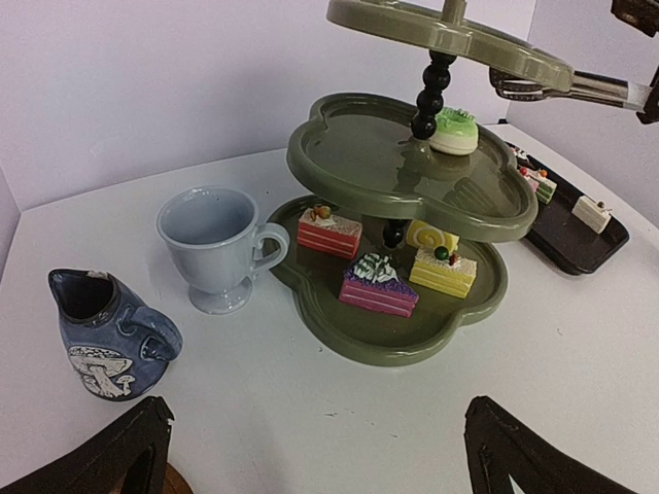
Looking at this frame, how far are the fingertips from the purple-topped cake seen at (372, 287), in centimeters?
23 centimeters

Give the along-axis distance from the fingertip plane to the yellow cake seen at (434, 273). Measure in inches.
9 inches

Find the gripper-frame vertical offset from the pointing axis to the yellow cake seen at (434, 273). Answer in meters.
down: 0.09 meters

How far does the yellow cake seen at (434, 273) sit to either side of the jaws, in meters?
right: 0.12 meters

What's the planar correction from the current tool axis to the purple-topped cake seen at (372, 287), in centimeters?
right: 5 centimeters; down: 9 centimeters

